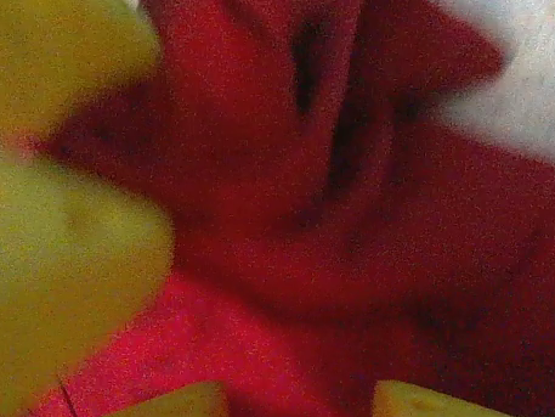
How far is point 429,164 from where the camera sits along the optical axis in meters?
0.14

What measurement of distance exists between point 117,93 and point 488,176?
0.10m

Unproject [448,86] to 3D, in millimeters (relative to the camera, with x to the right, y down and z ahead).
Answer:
(56, -39, 154)

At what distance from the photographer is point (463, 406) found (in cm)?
7.4

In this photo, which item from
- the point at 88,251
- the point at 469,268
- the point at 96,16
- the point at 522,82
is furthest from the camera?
the point at 522,82

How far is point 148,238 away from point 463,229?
92mm

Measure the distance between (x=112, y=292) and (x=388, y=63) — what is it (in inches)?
4.75

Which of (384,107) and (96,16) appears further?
(384,107)

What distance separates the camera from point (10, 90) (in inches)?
4.02

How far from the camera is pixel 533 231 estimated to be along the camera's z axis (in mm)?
122

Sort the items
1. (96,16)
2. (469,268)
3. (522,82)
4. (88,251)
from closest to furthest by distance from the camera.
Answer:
1. (88,251)
2. (96,16)
3. (469,268)
4. (522,82)

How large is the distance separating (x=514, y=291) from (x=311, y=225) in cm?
5.5

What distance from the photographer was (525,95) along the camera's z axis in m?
0.15

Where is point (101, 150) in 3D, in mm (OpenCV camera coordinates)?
(-41, -13, 112)

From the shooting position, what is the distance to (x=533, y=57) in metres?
0.15

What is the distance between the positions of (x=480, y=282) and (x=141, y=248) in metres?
0.09

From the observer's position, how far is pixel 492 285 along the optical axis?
121mm

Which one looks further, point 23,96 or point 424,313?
point 424,313

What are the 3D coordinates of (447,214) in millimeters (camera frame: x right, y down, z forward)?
(47, 2, 129)

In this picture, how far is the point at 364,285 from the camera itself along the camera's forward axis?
0.12 meters

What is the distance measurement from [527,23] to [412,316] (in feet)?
0.34

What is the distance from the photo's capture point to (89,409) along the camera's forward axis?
18.8 cm

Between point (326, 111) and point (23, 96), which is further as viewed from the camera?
point (326, 111)
